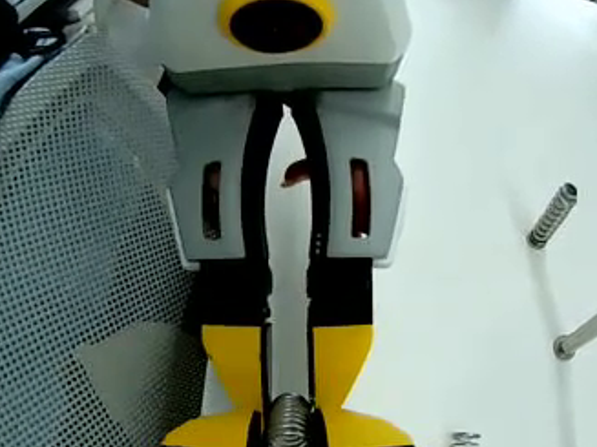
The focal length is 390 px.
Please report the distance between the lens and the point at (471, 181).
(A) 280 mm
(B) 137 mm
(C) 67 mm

A

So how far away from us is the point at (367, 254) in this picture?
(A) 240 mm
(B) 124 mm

B

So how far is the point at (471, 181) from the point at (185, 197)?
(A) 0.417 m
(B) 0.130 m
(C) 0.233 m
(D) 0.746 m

C

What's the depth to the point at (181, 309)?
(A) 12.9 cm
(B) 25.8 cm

B

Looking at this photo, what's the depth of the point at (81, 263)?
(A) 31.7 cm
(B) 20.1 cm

B

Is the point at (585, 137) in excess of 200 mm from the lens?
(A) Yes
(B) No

A

